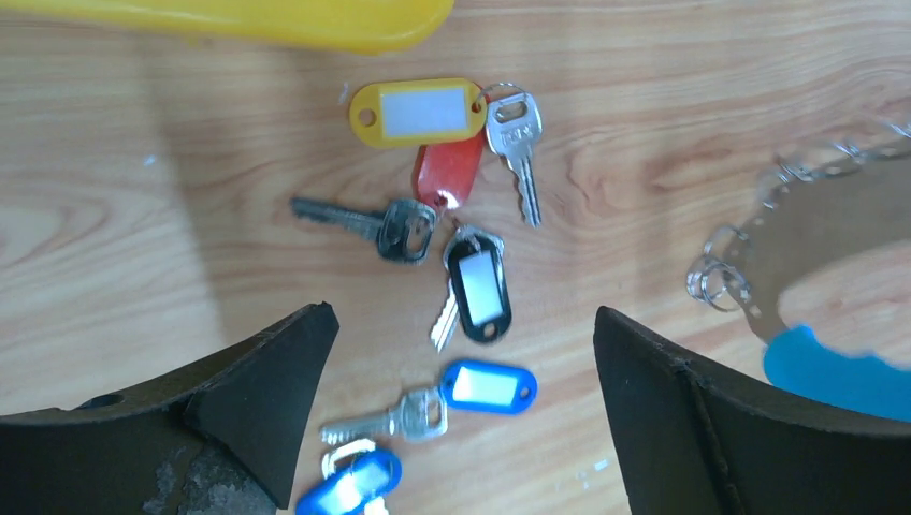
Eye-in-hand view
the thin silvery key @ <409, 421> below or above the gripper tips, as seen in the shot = below
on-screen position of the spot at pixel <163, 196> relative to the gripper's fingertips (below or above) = above
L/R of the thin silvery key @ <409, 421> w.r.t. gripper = left
